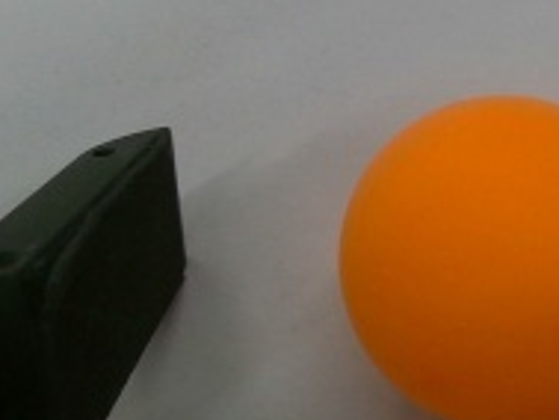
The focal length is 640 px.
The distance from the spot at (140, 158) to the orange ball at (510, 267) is 47 millimetres.
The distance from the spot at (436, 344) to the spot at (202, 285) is 46 millimetres.
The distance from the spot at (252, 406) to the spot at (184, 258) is 25 millimetres.
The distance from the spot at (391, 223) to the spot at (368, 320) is 12 millimetres.
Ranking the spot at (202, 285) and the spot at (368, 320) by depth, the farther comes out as the spot at (202, 285).
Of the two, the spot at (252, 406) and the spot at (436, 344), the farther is the spot at (252, 406).
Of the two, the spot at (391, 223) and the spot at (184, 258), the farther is the spot at (184, 258).
